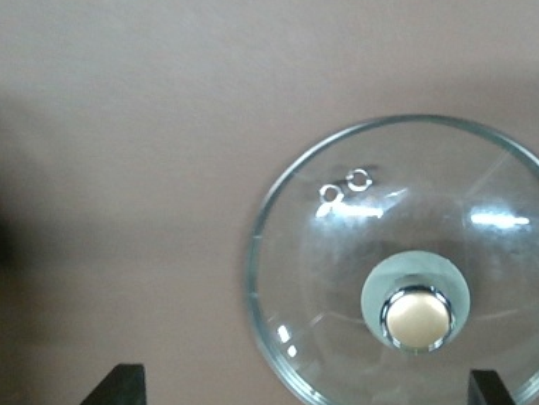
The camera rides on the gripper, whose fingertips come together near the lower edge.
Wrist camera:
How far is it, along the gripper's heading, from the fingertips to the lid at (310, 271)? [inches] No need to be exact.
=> 9 in
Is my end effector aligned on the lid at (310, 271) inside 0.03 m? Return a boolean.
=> True
